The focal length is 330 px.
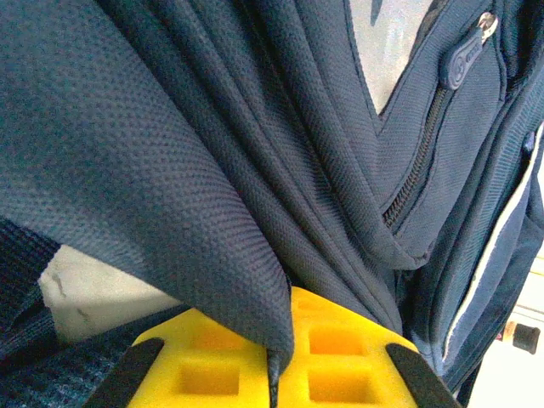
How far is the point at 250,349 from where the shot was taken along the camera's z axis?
62 millimetres

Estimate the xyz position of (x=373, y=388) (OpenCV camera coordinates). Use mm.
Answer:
(17, 31, 55)

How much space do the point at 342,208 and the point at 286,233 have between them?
25mm

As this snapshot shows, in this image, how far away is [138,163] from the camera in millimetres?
51

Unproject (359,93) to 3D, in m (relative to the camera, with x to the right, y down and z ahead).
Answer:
(0.027, -0.033, 0.102)

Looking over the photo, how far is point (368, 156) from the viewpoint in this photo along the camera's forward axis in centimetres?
11.3

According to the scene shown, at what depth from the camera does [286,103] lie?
3.45 inches

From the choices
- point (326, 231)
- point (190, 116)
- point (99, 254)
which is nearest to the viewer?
point (99, 254)

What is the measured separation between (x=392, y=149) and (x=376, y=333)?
2.97 inches

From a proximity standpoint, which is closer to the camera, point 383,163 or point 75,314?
point 75,314

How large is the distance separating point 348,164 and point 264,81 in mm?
35

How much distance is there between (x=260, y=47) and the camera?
80mm

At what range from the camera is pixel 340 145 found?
94mm

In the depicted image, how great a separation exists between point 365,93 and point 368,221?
1.63 inches

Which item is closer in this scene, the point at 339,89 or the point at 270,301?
the point at 270,301

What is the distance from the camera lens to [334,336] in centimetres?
7.1

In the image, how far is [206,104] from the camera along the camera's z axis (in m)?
0.074

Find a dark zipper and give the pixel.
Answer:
[422,149]
